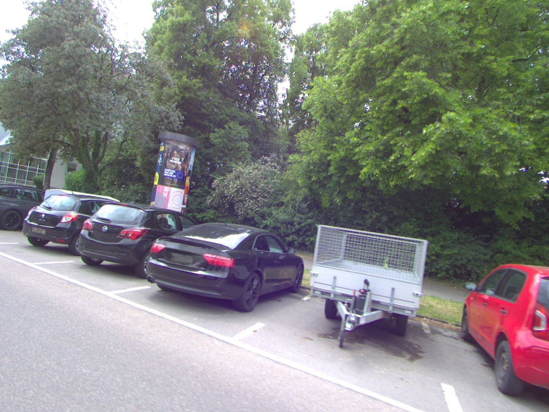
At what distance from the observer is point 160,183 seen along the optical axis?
13575mm

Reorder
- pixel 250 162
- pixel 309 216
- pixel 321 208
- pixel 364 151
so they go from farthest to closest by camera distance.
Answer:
pixel 250 162 > pixel 321 208 > pixel 309 216 > pixel 364 151

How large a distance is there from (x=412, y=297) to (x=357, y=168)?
9379 millimetres

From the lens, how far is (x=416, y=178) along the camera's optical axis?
1142 centimetres

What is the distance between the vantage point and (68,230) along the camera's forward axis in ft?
27.4

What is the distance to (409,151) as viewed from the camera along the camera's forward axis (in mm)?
11272

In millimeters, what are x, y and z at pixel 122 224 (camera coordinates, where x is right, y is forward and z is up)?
(-3035, 7042, -357)

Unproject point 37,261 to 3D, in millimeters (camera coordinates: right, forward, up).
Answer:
(-5016, 7426, -1121)

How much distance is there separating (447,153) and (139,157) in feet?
53.1

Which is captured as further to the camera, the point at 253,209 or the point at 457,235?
the point at 253,209

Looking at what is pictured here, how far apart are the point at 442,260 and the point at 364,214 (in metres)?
3.64

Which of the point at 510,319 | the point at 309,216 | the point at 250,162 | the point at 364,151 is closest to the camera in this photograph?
the point at 510,319

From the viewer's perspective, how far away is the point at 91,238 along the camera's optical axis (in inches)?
283

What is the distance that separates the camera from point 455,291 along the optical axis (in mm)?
11297

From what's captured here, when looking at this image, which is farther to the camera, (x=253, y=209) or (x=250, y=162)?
(x=250, y=162)

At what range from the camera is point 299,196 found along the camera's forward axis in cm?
1677

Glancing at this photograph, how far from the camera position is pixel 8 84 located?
13912 millimetres

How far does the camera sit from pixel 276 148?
23990 mm

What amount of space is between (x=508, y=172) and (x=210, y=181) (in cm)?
1508

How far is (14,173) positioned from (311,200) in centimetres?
4519

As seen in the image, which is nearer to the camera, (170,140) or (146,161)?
(170,140)

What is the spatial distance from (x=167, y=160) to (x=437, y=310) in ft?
34.0

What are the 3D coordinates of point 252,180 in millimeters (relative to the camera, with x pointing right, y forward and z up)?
(-1144, 18776, 1305)
